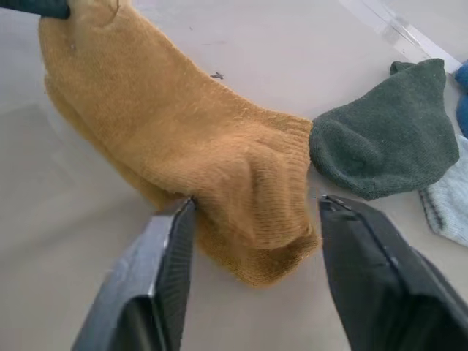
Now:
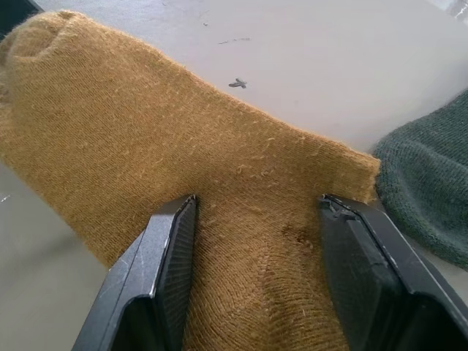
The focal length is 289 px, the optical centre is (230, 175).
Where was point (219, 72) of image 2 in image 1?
[203, 66]
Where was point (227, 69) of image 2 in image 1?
[209, 64]
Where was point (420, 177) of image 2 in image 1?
[336, 143]
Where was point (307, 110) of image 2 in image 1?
[266, 97]
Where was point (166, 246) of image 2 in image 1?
on the gripper
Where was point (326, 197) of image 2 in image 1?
on the gripper
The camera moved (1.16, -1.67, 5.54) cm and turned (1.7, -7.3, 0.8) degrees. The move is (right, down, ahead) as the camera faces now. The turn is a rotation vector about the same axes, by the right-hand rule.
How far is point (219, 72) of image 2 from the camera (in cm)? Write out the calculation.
Match in image 1: (203, 66)
Lens distortion: small
Without the rotation = (203, 66) rotated by (-1.7, 7.3, -0.8) degrees = (239, 76)
Parallax in x = 239 - 219 = 20 px
Pixels from centre = 239 - 230 = 9 px
Depth = (focal length · move right - pixels from centre · move ahead) / parallax = (289 · 1.16 - 9 · 5.54) / 20 = (335.24 - 49.86) / 20 = 285.38 / 20 = 14.3 cm
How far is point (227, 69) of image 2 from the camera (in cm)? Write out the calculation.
Match in image 1: (209, 64)
Lens distortion: small
Without the rotation = (209, 64) rotated by (-1.7, 7.3, -0.8) degrees = (244, 74)
Parallax in x = 244 - 227 = 17 px
Pixels from centre = 244 - 230 = 14 px
Depth = (focal length · move right - pixels from centre · move ahead) / parallax = (289 · 1.16 - 14 · 5.54) / 17 = (335.24 - 77.56) / 17 = 257.68 / 17 = 15.2 cm
